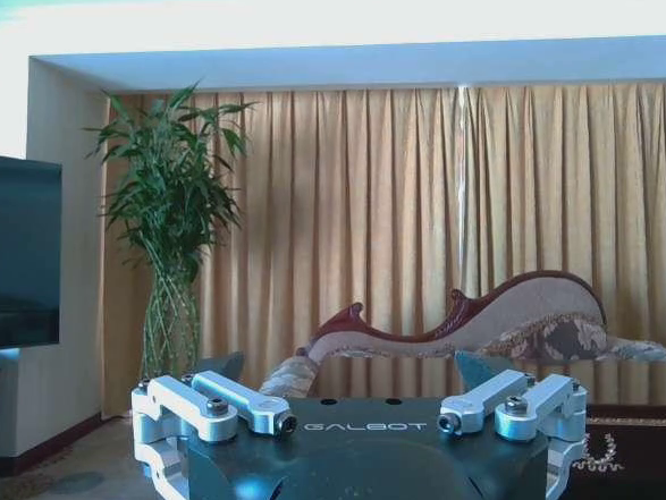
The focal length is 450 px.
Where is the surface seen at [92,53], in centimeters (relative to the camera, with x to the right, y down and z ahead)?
(-134.1, -109.5, 247.5)

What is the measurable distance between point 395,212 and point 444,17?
49.13 inches

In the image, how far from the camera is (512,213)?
10.203ft

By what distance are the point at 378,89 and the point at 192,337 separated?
208.4cm

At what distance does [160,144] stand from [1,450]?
6.058ft

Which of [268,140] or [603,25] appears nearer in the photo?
[603,25]

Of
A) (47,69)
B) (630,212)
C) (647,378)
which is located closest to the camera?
(647,378)

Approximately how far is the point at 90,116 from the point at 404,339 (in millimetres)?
2543

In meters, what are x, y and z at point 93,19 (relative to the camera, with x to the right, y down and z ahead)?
(-1.314, -1.265, 2.439)

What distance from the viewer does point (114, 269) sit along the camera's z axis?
10.375ft

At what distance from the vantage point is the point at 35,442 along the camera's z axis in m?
2.484

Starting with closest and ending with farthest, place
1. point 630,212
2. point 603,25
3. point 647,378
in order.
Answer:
point 647,378, point 603,25, point 630,212

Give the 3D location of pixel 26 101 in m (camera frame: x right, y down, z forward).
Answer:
(-1.701, -0.826, 2.456)

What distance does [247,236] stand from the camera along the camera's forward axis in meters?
3.158

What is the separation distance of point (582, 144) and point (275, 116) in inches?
84.57

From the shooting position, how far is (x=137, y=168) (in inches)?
92.63

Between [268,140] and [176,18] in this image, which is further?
[268,140]

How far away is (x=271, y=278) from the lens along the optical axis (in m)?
3.144

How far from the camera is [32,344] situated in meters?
2.218

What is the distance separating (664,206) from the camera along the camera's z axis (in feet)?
9.975

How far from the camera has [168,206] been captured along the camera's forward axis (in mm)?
2345

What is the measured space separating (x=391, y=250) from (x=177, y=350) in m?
1.524
